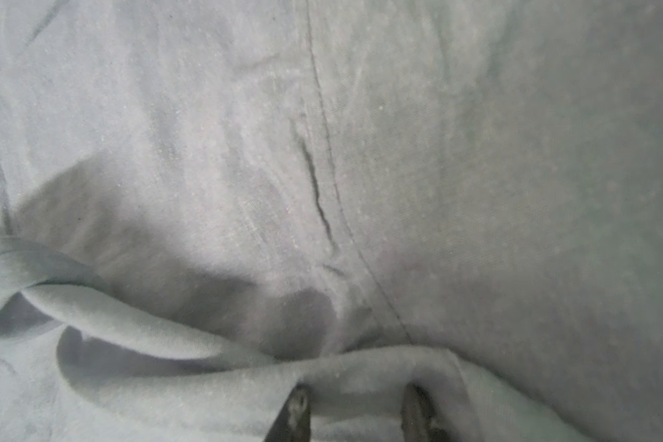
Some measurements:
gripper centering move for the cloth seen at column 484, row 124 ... Right: 36 mm; up: 63 mm
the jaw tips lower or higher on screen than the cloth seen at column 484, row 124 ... Lower
